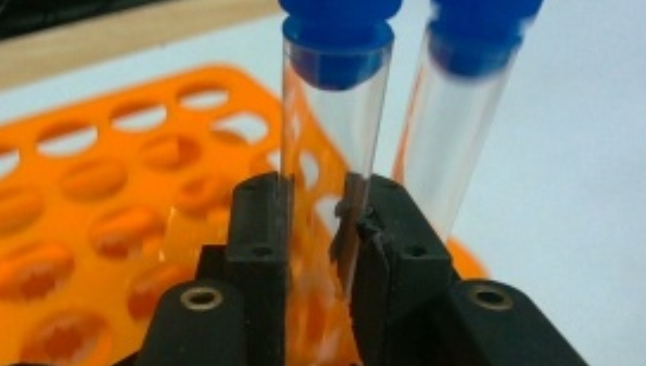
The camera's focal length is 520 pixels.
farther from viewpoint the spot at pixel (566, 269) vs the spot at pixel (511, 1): the spot at pixel (566, 269)
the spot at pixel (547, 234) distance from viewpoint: 20.2 cm
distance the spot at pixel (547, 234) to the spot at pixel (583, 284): 2.4 cm
